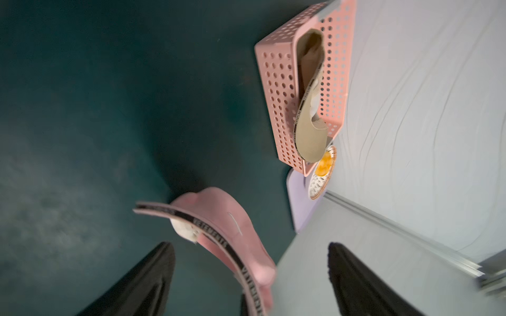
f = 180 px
How far is the pink basket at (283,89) from the fingertips, broken down into sideways, up-down and forward-back? In m, please. Leave out the unit. Use signs: + is right and down and forward.
[+0.056, -0.043, +0.245]
